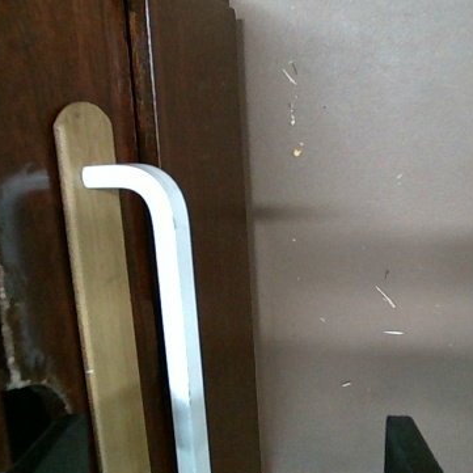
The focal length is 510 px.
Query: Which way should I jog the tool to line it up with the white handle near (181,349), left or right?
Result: Left.
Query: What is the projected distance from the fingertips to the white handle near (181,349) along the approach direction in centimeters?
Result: Approximately 0.7 centimeters.
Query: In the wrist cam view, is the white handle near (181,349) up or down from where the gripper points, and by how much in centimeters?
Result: 2.4 centimeters up.
